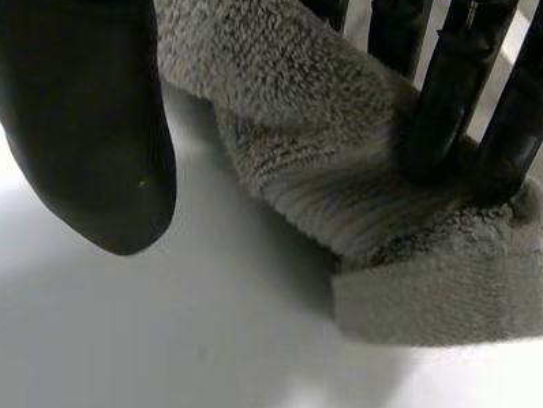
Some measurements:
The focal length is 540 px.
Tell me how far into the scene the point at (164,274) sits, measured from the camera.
153 mm
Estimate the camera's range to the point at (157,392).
134 mm
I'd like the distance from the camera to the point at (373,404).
162 mm
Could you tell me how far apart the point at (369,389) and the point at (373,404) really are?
5 mm
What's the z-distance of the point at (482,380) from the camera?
187 mm
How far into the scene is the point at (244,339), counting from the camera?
153 mm
